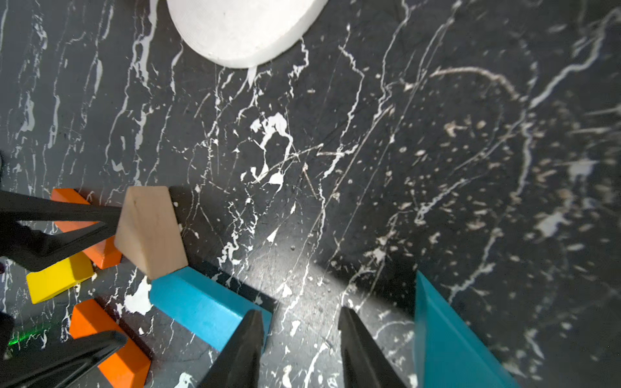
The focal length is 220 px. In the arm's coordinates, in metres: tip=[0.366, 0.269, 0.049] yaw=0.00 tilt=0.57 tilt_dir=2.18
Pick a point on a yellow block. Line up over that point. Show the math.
Yellow block: at (52, 280)
Going straight down, the gripper lands at: (321, 290)
Gap right in the picture ≈ -0.261 m
Gap up in the picture ≈ -0.027 m (measured parallel to the ground, though from here the point appears above the landing spot)
Picture right, in the arm's axes = (cos(yaw), sin(yaw)) = (cos(0.00), sin(0.00)) = (1.000, 0.000)
Picture up, in the arm's axes = (-sin(yaw), cos(yaw)) = (0.000, 1.000)
Move = gap right × picture right + gap up × picture up = -0.261 × (1.000, 0.000) + (-0.027) × (0.000, 1.000) = (-0.261, -0.027) m
Target = tip + move = (0.366, 0.269) + (-0.261, -0.027) = (0.105, 0.242) m
Distance to move = √((-0.261)² + (-0.027)²) = 0.262 m
Lined up already (within 0.02 m)? 0.262 ≥ 0.02, so no
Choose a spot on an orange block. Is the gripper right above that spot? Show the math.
Orange block: at (124, 368)
Going straight down, the gripper lands at: (321, 290)
Gap right in the picture ≈ -0.158 m
Gap up in the picture ≈ -0.079 m
Picture right, in the arm's axes = (cos(yaw), sin(yaw)) = (cos(0.00), sin(0.00)) = (1.000, 0.000)
Picture up, in the arm's axes = (-sin(yaw), cos(yaw)) = (0.000, 1.000)
Move = gap right × picture right + gap up × picture up = -0.158 × (1.000, 0.000) + (-0.079) × (0.000, 1.000) = (-0.158, -0.079) m
Target = tip + move = (0.366, 0.269) + (-0.158, -0.079) = (0.208, 0.190) m
Distance to move = √((-0.158)² + (-0.079)²) = 0.177 m
Lined up (within 0.02 m)? 0.177 ≥ 0.02, so no
